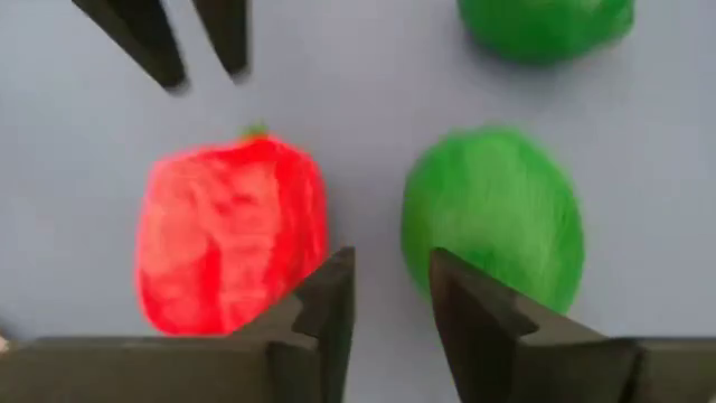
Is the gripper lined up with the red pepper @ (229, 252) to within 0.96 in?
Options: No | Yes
No
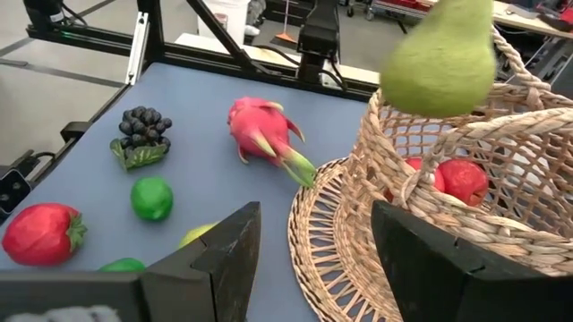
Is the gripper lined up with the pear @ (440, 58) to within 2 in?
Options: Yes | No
No
